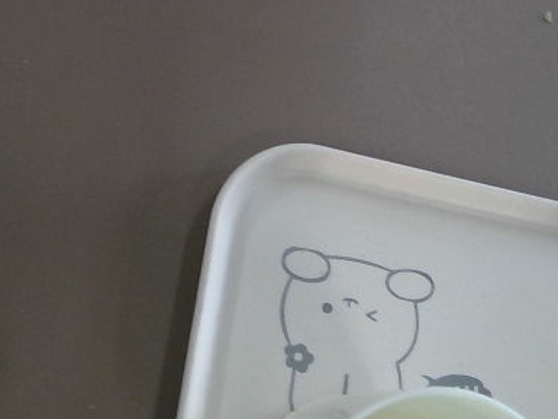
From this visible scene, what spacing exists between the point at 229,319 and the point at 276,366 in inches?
0.91

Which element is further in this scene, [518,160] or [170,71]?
[518,160]

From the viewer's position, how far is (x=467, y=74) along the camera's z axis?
0.280 m

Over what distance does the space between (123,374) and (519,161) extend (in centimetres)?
17.7

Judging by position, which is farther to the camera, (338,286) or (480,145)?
(480,145)

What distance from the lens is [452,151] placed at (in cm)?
27.2

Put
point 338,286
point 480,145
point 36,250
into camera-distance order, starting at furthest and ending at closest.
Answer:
point 480,145 → point 338,286 → point 36,250

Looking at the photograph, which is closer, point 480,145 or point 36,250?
point 36,250

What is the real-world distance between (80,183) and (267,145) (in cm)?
6.9

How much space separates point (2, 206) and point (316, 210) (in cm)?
11.0

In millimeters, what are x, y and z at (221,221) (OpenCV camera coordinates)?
(-20, 4, 237)

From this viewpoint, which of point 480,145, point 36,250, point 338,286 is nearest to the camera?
point 36,250

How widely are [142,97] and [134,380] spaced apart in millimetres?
100

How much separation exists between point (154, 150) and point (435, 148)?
111 millimetres

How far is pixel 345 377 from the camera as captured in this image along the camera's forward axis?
24.3 cm

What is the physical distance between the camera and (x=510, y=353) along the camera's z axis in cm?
26.0

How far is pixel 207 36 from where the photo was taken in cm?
25.6

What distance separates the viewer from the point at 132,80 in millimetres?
246

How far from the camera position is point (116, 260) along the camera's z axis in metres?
0.233

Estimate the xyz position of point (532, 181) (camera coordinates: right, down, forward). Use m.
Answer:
(0.105, -0.011, 0.278)

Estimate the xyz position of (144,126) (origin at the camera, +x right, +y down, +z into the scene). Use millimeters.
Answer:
(-49, -30, 244)

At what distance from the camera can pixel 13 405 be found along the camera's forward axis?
0.217 m

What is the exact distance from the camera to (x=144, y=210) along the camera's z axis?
0.782 feet
